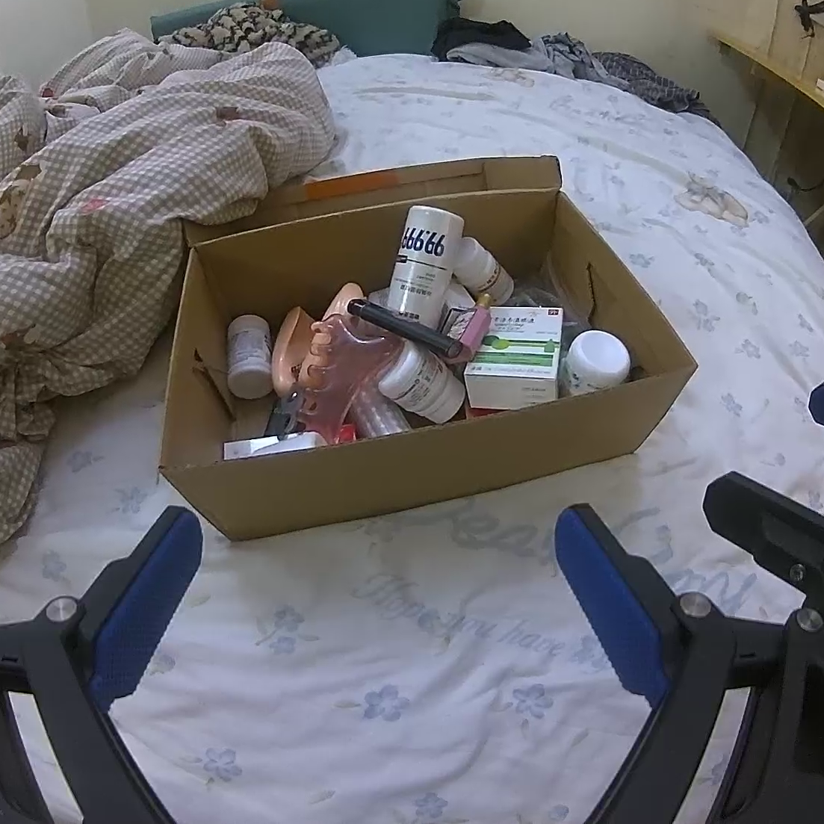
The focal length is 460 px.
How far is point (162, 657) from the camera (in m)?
0.215
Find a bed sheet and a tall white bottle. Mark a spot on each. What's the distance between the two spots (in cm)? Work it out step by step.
Bed sheet: at (452, 675), depth ≈ 21.0 cm
Tall white bottle: at (426, 261), depth ≈ 29.2 cm
Difference in the image plane ≈ 23.7 cm
Depth difference = 29.2 − 21.0 = 8.2 cm
Straight-line distance = √(difference in the image plane² + depth difference²) = √(23.7² + 8.2²) = 25.1 cm
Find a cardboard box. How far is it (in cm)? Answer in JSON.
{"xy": [422, 474], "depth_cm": 23.5}
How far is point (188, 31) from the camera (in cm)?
82.8
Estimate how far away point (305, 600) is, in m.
0.240
